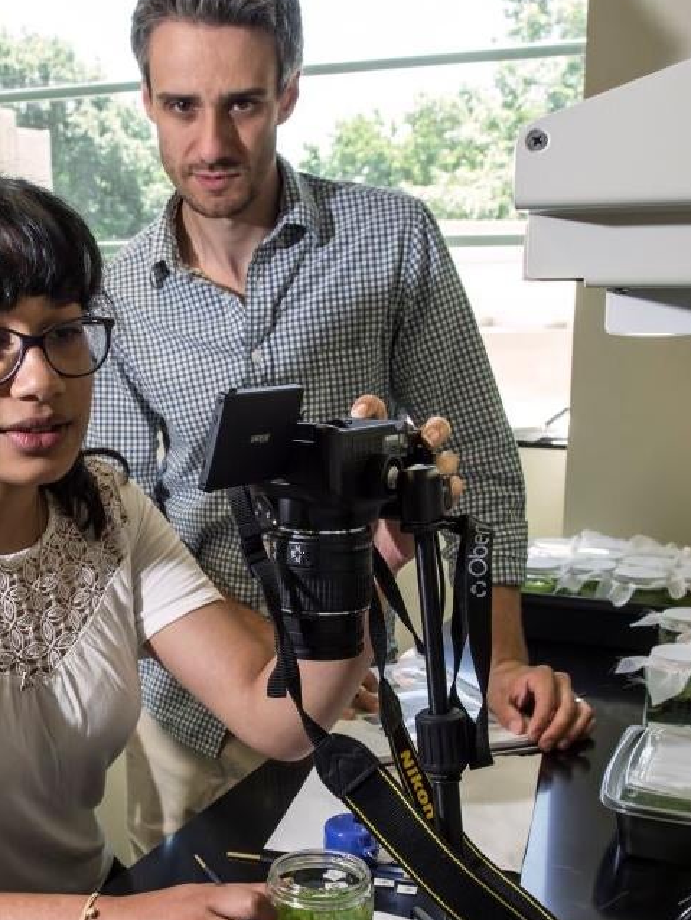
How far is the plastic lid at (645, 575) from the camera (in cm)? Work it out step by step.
Edges: (612, 573), (670, 573)
True size: about 8.5 cm
Size in the image = 670 - 612 = 58 px
Focal length: about 1260 px
Distance from the camera = focal length * true size / size in the image = 1260 * 8.5 / 58 = 184.7 cm
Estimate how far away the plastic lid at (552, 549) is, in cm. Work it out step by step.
Edges: (527, 550), (571, 547)
True size: about 7.3 cm
Size in the image = sqrt((571 - 527)^2 + (550 - 547)^2) = 44 px
Distance from the camera = focal length * true size / size in the image = 1260 * 7.3 / 44 = 209.0 cm
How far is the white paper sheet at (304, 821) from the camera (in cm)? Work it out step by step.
Edges: (295, 795), (533, 814)
True size: about 24.5 cm
Size in the image = sqrt((533 - 295)^2 + (814 - 795)^2) = 239 px
Distance from the camera = focal length * true size / size in the image = 1260 * 24.5 / 239 = 129.2 cm
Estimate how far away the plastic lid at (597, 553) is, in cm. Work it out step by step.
Edges: (575, 553), (620, 554)
True size: about 7.2 cm
Size in the image = sqrt((620 - 575)^2 + (554 - 553)^2) = 45 px
Distance from the camera = focal length * true size / size in the image = 1260 * 7.2 / 45 = 201.6 cm
